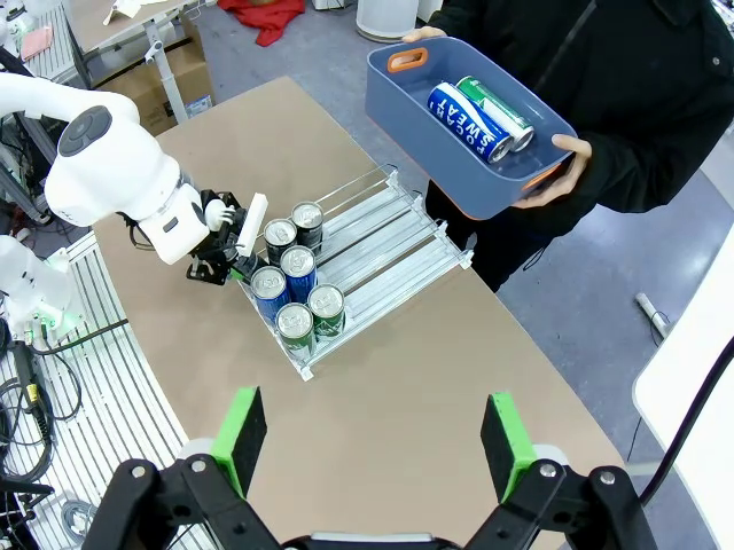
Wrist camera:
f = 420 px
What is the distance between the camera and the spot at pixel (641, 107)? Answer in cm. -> 47.6 centimetres
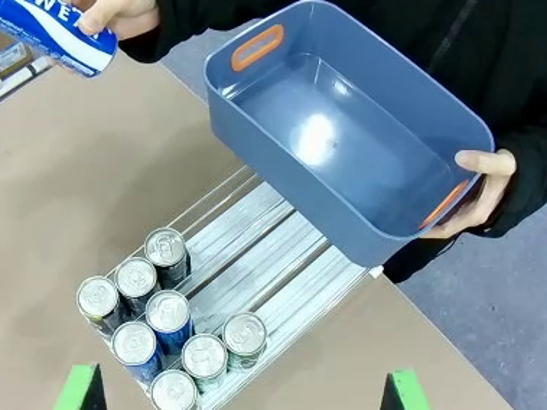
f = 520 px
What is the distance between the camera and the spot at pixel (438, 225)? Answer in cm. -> 52.3 centimetres
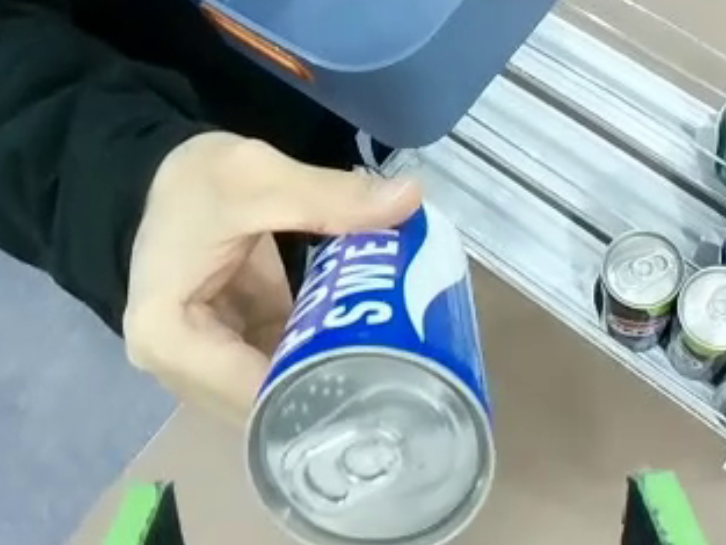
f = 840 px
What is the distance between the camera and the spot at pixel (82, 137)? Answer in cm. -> 30.7 centimetres
